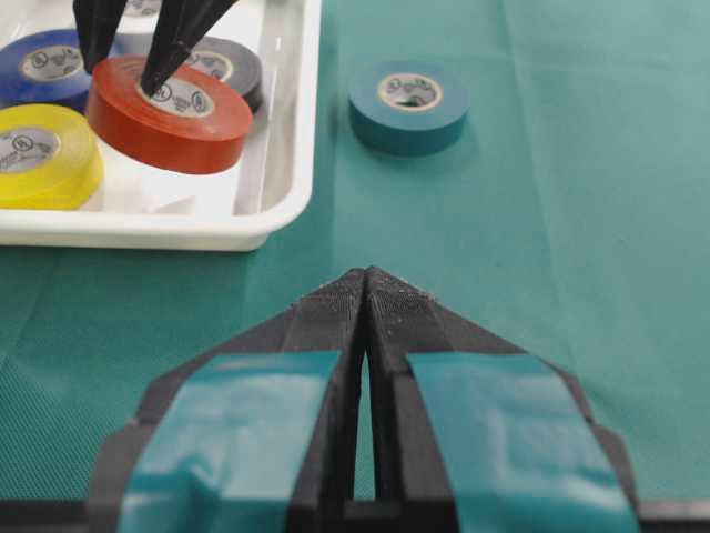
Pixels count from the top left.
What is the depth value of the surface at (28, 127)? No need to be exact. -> 13 inches from the camera.
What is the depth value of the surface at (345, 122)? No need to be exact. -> 15 inches from the camera.
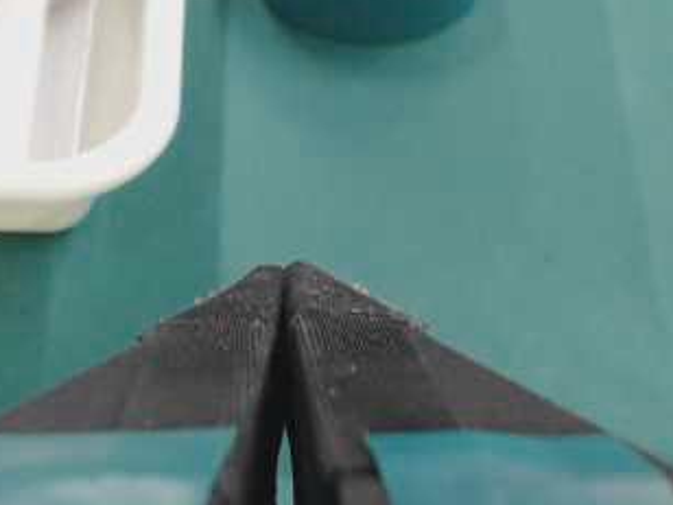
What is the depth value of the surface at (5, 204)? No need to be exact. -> 11 inches from the camera.
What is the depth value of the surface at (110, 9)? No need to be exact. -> 14 inches from the camera.
